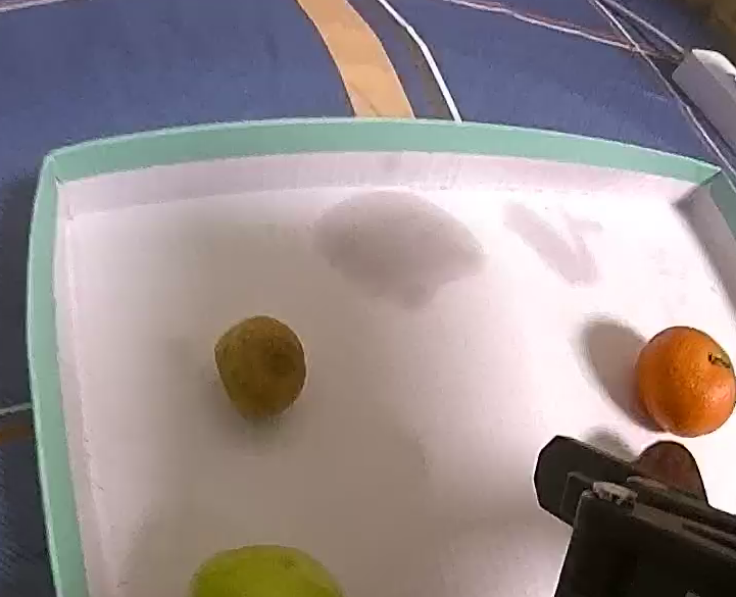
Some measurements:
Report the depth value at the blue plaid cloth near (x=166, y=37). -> Depth: 25.3 cm.
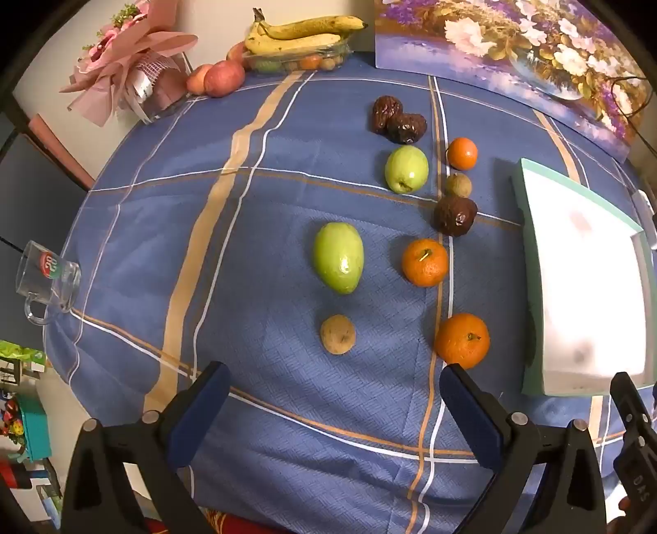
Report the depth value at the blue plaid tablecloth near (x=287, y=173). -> Depth: 23.3 cm.
